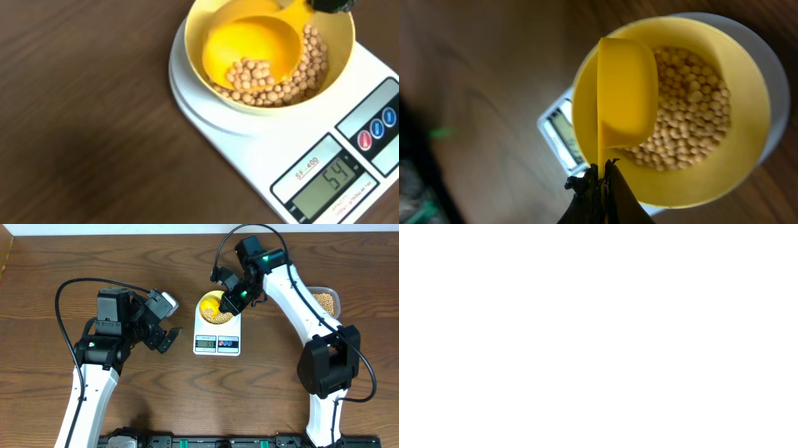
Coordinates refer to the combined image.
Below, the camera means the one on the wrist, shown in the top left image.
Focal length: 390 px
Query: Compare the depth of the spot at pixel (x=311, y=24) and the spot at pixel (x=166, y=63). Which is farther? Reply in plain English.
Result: The spot at pixel (x=166, y=63) is further away.
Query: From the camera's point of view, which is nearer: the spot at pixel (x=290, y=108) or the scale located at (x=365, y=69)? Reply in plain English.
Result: Looks like the spot at pixel (x=290, y=108).
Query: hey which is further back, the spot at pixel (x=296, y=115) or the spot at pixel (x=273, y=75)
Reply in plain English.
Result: The spot at pixel (x=296, y=115) lies farther out.
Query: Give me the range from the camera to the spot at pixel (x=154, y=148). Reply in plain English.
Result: It's about 33.7 centimetres away.
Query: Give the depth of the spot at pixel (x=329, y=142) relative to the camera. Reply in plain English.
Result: Maybe 30.2 centimetres.
